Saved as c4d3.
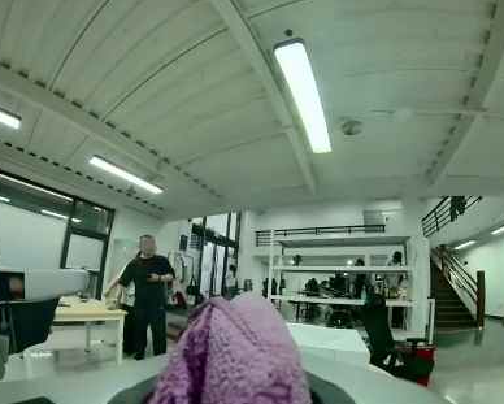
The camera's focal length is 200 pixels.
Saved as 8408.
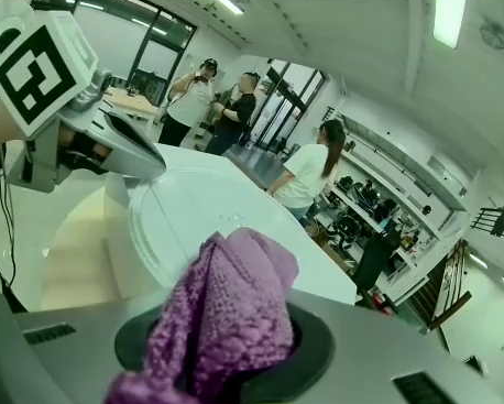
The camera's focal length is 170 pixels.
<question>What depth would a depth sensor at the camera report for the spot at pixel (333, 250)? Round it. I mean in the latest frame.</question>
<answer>about 182cm</answer>
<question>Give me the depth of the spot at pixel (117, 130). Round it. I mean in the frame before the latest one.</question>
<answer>about 218cm</answer>
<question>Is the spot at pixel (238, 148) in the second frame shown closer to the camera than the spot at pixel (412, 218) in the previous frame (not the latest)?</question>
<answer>no</answer>
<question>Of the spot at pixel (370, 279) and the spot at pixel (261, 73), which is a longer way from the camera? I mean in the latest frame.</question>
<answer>the spot at pixel (261, 73)</answer>
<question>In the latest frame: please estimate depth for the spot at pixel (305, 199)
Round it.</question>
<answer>about 130cm</answer>
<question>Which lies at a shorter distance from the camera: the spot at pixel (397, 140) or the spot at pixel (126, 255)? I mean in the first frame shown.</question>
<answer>the spot at pixel (397, 140)</answer>
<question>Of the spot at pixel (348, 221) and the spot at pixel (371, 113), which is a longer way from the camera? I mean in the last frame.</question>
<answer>the spot at pixel (371, 113)</answer>
